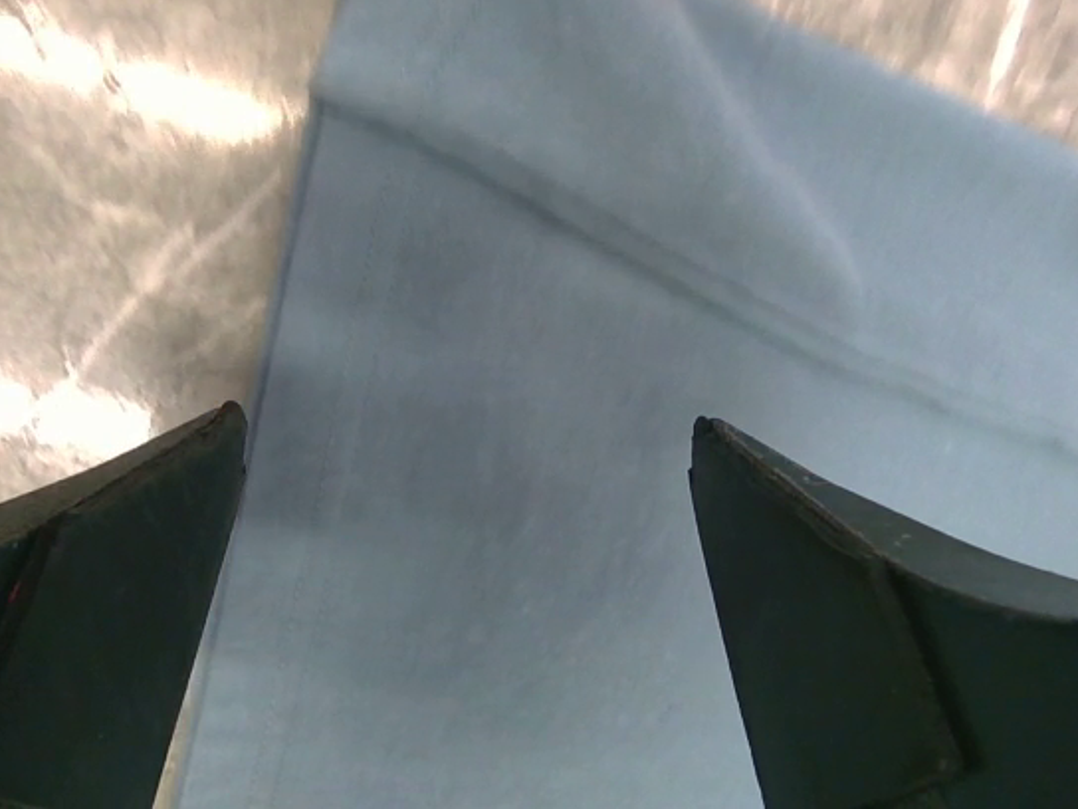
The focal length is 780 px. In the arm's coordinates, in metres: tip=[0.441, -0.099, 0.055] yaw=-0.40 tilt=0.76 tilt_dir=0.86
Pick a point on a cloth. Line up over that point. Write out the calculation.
Cloth: pixel (611, 209)
Going straight down, the gripper lands at: (426, 384)
Error right in the picture ≈ 0.046 m
Error up in the picture ≈ 0.042 m
Picture right, in the arm's axes = (cos(yaw), sin(yaw)) = (cos(-0.40), sin(-0.40)) = (0.921, -0.389)
Picture up, in the arm's axes = (-sin(yaw), cos(yaw)) = (0.389, 0.921)
Move = error right * picture right + error up * picture up = 0.046 * (0.921, -0.389) + 0.042 * (0.389, 0.921) = (0.059, 0.021) m
Goal = tip + move = (0.441, -0.099) + (0.059, 0.021) = (0.500, -0.078) m
Length of the move = sqrt(0.059^2 + 0.021^2) = 0.063 m
Lined up already (within 0.02 m)? 0.063 >= 0.02, so no
